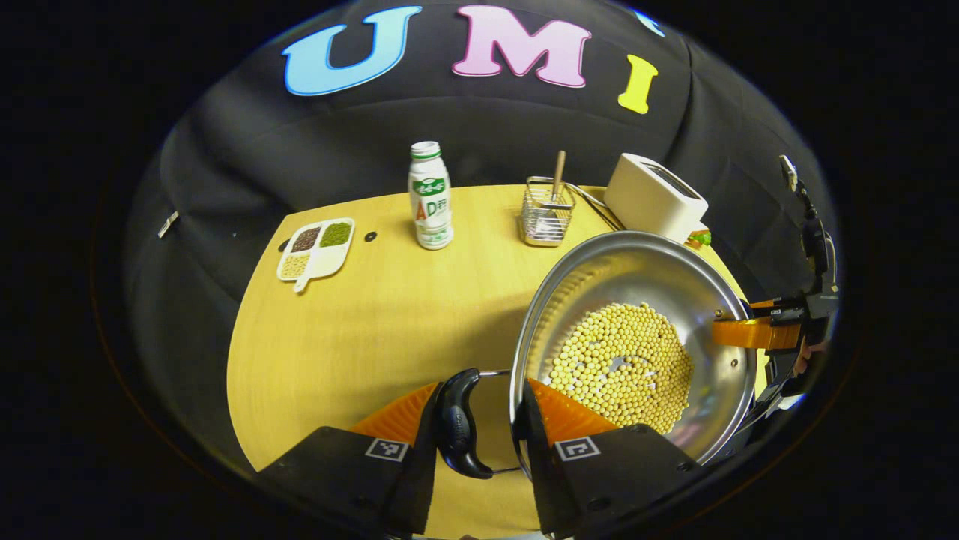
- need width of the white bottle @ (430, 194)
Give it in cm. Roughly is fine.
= 6
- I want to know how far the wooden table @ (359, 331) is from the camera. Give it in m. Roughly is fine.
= 0.30
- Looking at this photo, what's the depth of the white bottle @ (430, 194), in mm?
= 315
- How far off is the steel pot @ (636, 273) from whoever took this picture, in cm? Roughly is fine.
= 21
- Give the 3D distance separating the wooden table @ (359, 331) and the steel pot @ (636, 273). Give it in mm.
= 351
